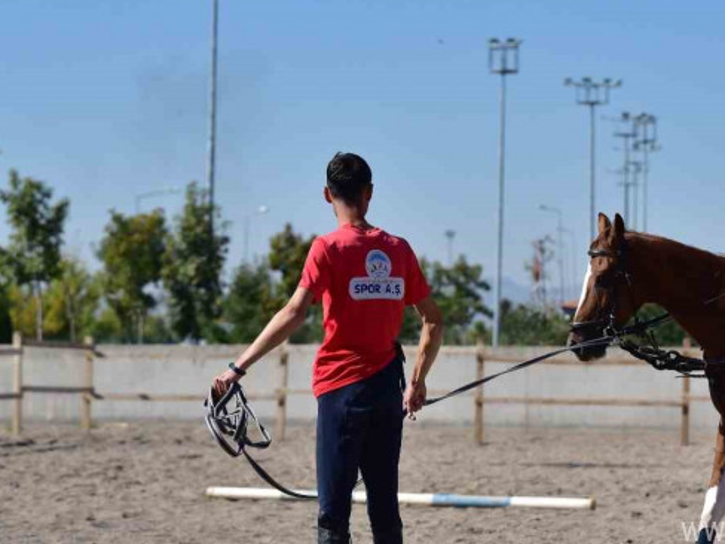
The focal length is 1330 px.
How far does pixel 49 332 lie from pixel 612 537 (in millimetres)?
46032

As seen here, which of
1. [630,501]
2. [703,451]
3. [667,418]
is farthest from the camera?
[667,418]

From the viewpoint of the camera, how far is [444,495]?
10833mm

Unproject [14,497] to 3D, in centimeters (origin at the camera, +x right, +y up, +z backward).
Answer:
(-306, -198, -1195)

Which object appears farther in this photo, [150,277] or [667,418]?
[150,277]

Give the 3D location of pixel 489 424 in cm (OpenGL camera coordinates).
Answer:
(221, -265, -2319)

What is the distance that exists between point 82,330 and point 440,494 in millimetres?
40273

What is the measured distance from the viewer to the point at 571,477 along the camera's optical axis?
45.5ft

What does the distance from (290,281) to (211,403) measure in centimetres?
3313

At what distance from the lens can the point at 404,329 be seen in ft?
110

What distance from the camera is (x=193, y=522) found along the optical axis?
10095mm

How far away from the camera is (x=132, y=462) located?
607 inches

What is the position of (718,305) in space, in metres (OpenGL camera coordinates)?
(1.85, -0.17, -6.87)

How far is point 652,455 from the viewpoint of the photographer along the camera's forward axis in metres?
16.8

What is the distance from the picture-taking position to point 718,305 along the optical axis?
270 inches

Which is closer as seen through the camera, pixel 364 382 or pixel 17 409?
pixel 364 382

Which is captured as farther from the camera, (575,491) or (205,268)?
(205,268)

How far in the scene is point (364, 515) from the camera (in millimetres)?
10364

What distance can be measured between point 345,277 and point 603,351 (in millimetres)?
2092

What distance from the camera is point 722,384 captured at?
21.8 feet

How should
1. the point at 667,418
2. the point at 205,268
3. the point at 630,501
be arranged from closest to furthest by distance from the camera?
the point at 630,501, the point at 667,418, the point at 205,268

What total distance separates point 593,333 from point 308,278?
2.06m

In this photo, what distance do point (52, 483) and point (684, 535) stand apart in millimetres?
6611
